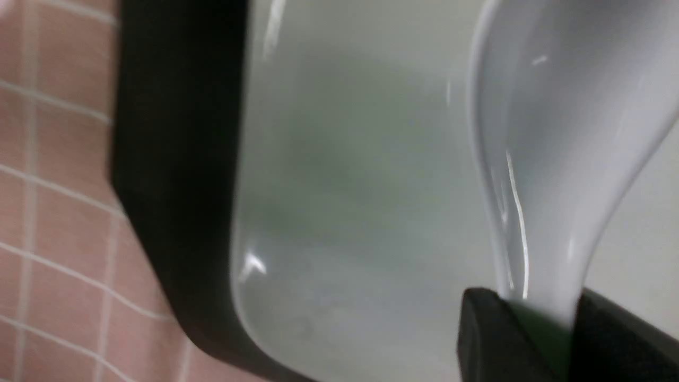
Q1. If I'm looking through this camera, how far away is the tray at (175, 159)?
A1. Roughly 20.5 cm.

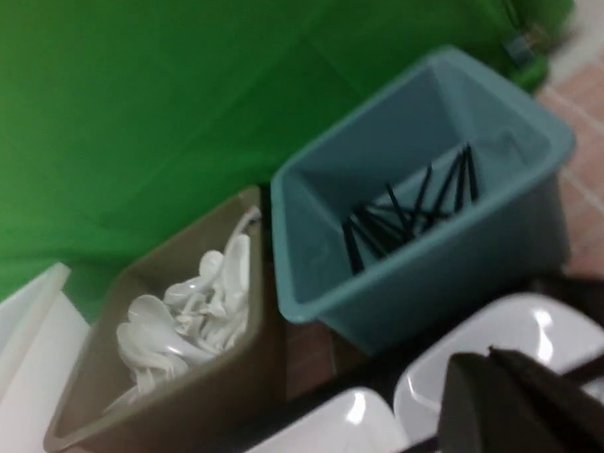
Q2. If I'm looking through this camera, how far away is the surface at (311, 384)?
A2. Roughly 50.2 cm.

